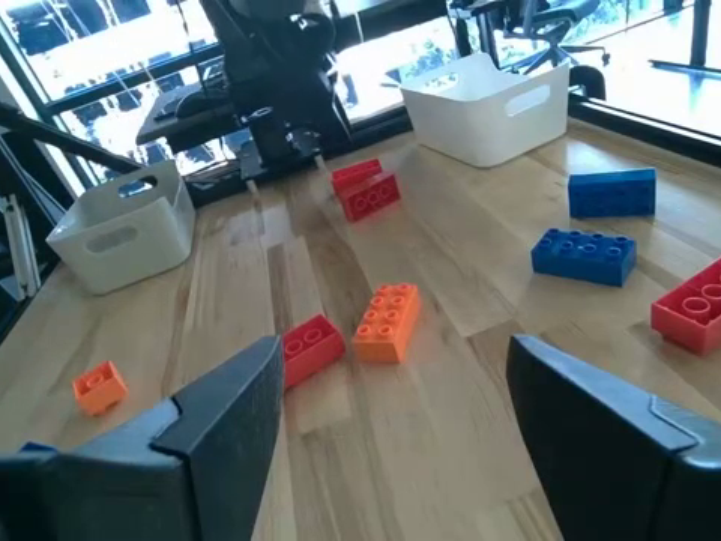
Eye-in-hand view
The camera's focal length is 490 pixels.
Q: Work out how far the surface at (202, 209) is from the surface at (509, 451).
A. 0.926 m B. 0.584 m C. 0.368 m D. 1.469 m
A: B
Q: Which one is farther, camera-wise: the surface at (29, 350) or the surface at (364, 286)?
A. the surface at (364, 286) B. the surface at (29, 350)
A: B
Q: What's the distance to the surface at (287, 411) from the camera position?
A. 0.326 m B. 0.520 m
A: A
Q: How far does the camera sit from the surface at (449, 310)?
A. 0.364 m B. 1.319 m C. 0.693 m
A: A
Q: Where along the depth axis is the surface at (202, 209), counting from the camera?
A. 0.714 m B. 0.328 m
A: A
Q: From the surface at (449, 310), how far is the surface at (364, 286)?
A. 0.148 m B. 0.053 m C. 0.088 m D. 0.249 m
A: C
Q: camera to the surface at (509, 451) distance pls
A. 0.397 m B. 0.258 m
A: B
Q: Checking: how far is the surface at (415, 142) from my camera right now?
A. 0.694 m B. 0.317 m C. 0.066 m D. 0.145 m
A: A
